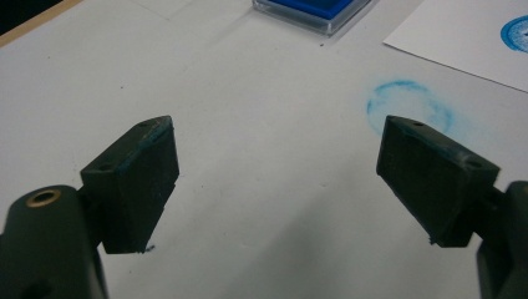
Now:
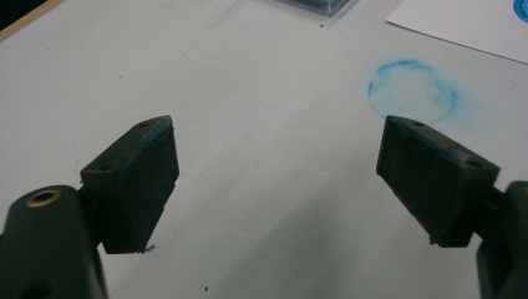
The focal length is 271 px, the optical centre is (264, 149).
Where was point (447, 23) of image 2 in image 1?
[441, 47]
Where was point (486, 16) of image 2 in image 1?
[476, 43]
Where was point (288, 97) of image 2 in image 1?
[289, 113]
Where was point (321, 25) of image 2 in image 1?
[321, 44]
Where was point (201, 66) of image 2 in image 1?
[203, 79]
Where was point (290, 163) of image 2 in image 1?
[291, 177]
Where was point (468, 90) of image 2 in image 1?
[462, 111]
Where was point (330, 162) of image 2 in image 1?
[331, 177]
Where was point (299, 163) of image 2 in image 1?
[300, 178]
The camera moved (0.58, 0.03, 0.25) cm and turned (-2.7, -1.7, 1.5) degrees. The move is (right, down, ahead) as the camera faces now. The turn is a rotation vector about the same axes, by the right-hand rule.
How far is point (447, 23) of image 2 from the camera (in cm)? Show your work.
Same point in image 1: (441, 47)
Lens distortion: small
Corrected for the turn = (441, 47) rotated by (2.7, 1.7, -1.5) degrees = (453, 25)
Disparity in x = 453 − 447 = 6 px, too small to triangulate
Estimated depth ≈ 17.3 cm
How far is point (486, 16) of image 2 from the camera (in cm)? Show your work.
Same point in image 1: (476, 43)
Lens distortion: small
Corrected for the turn = (476, 43) rotated by (2.7, 1.7, -1.5) degrees = (491, 19)
Disparity in x = 491 − 486 = 5 px, too small to triangulate
Estimated depth ≈ 16.8 cm
